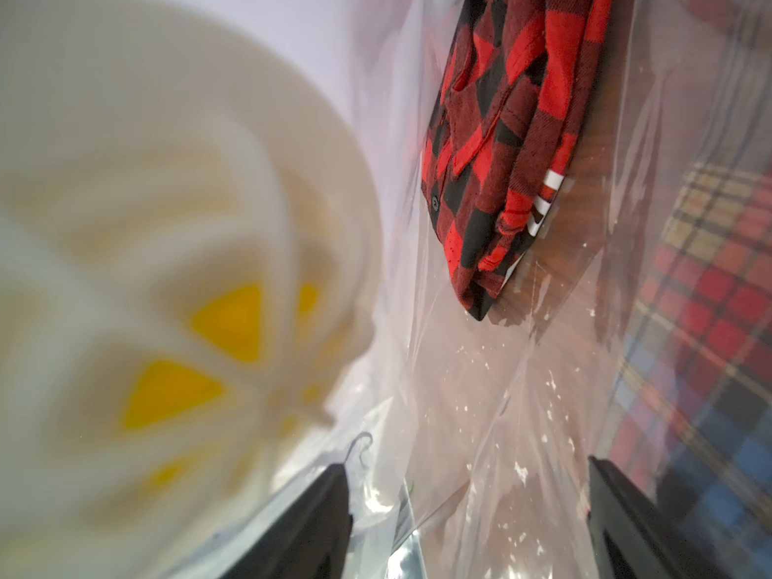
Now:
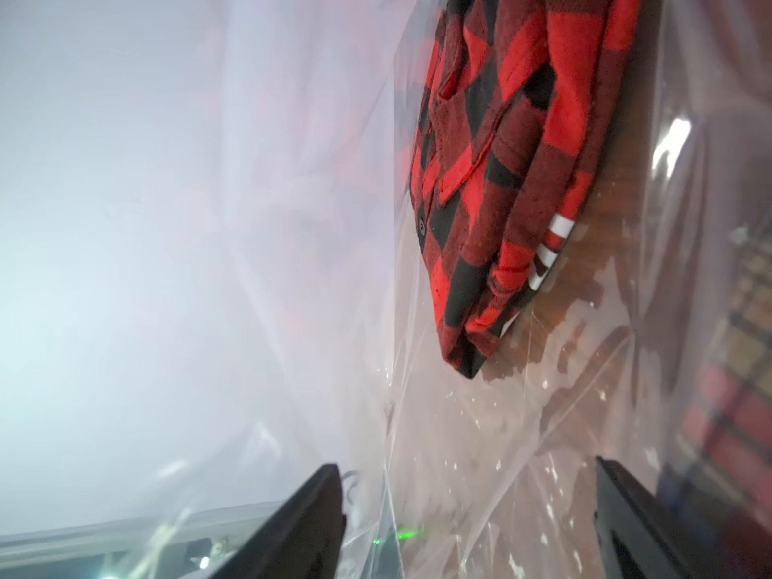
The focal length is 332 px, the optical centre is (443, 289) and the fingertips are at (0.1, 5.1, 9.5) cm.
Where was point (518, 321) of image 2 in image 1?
[519, 267]
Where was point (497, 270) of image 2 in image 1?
[504, 213]
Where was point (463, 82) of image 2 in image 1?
[473, 77]
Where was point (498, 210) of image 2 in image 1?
[505, 165]
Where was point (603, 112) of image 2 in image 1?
[583, 86]
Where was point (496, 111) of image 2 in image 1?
[503, 92]
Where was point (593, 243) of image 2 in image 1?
[578, 196]
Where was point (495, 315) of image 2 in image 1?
[502, 254]
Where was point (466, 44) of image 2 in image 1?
[475, 47]
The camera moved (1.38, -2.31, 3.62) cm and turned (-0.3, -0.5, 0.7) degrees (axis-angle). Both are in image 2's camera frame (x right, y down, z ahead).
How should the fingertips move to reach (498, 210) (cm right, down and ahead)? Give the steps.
Same point in image 1: (505, 165)
Lens distortion: small, but non-square pixels can throw off triangulation
Depth ≈ 14.1 cm
Right of the camera ≈ 2.3 cm
Down from the camera ≈ -3.1 cm
From the fingertips = (right, down, depth) - fingertips = (2.3, -3.1, 14.1) - (0.1, 5.1, 9.5) = (2.2, -8.2, 4.6) cm
Is that point where the fingertips would close? no
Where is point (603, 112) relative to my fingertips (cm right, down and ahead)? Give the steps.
Same point in image 1: (583, 86)
Lens distortion: small, but non-square pixels can throw off triangulation
Depth ≈ 11.3 cm
Right of the camera ≈ 5.4 cm
Down from the camera ≈ -5.6 cm
From the fingertips = (right, down, depth) - fingertips = (5.4, -5.6, 11.3) - (0.1, 5.1, 9.5) = (5.3, -10.7, 1.8) cm
Is that point where the fingertips would close? no
